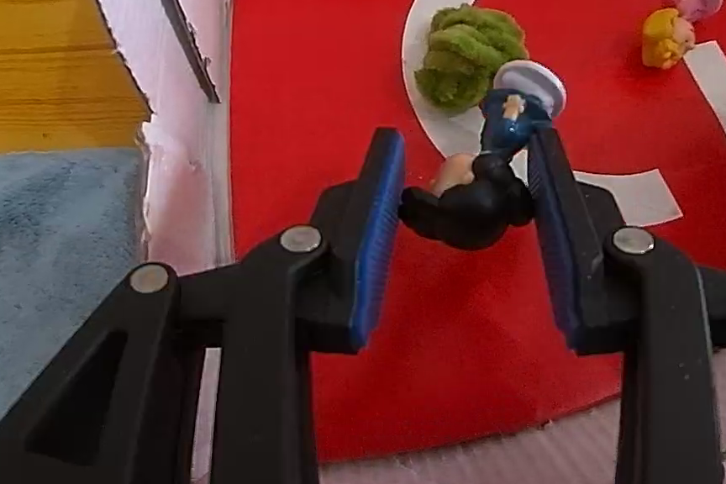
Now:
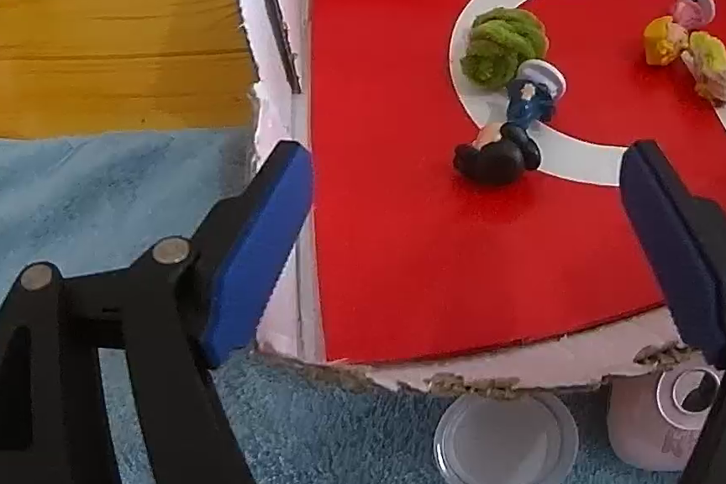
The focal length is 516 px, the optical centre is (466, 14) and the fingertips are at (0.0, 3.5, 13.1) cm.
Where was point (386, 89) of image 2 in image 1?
[323, 99]
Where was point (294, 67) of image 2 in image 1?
[207, 74]
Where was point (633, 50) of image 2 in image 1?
[625, 46]
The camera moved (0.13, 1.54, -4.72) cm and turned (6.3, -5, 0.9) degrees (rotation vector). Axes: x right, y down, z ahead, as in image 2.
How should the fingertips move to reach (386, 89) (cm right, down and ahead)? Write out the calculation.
Same point in image 1: (323, 99)
Lens distortion: small
Without the rotation = (323, 99) rotated by (-6.3, 5, -0.9) degrees = (369, 158)
Parallax in y = 158 - 89 = 69 px
Pixels from centre = 158 - 14 = 144 px
Depth = (focal length * move down - pixels from centre * move ahead) / parallax = (516 * 1.54 - 144 * (-4.72)) / 69 = (794.64 - (-679.68)) / 69 = 1474.32 / 69 = 21.4 cm
Right of the camera = (x - centre x) * depth / focal length = (386 - 466) * 21.4 / 516 = -3.3 cm
Down from the camera = (y - centre y) * depth / focal length = (89 - 14) * 21.4 / 516 = 3.1 cm
Offset = (right, down, depth) - fingertips = (-3.3, 3.1, 21.4) - (0.0, 3.5, 13.1) = (-3.3, -0.4, 8.3) cm
Would closing now pinch that exact spot? no
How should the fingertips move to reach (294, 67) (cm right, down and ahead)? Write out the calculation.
Same point in image 1: (207, 74)
Lens distortion: large, but it has little effect on this depth
Without the rotation = (207, 74) rotated by (-6.3, 5, -0.9) degrees = (258, 133)
Parallax in y = 133 - 67 = 66 px
Pixels from centre = 133 - 14 = 119 px
Depth = (focal length * move down - pixels from centre * move ahead) / parallax = (516 * 1.54 - 119 * (-4.72)) / 66 = (794.64 - (-561.68)) / 66 = 1356.32 / 66 = 20.6 cm
Right of the camera ~ -7.2 cm
Down from the camera ~ 2.2 cm
Offset = (right, down, depth) - fingertips = (-7.2, 2.2, 20.6) - (0.0, 3.5, 13.1) = (-7.2, -1.3, 7.5) cm
Would closing now pinch that exact spot? no
